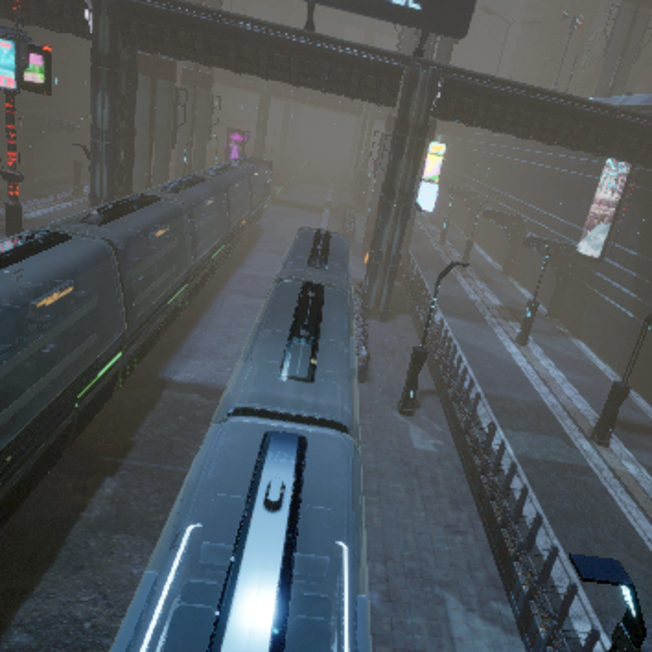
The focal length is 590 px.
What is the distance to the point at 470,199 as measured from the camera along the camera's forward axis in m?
65.3

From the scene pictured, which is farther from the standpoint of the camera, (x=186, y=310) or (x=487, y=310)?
(x=487, y=310)

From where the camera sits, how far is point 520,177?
52.7 metres

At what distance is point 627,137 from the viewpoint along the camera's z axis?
89.0 feet

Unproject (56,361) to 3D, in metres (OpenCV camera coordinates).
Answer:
(-6.56, 0.97, 15.29)

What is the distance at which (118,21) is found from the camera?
26.7 meters

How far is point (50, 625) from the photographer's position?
464 inches

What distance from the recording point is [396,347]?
90.3 feet

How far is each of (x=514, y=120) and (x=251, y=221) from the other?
22734mm

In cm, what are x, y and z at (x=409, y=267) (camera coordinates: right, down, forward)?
(660, -427, 4500)

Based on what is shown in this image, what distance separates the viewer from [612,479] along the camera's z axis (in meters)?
18.6

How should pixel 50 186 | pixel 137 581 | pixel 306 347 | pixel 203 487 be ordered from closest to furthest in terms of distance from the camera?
pixel 203 487 → pixel 306 347 → pixel 137 581 → pixel 50 186

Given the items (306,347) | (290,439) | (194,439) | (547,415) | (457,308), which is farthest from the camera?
(457,308)

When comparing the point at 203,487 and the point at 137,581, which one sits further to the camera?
the point at 137,581

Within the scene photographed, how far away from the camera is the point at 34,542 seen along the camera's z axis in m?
13.9

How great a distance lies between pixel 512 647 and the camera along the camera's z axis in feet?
37.0

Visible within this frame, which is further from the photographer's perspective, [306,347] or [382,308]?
[382,308]

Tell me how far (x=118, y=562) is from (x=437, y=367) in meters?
14.6

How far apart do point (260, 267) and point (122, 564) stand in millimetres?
29217

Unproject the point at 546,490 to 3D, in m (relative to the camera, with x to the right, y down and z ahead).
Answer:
(6.88, 5.13, 17.32)

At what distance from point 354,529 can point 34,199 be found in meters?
37.7

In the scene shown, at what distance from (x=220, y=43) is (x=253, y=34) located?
1.51 meters

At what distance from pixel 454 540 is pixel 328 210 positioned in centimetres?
5631
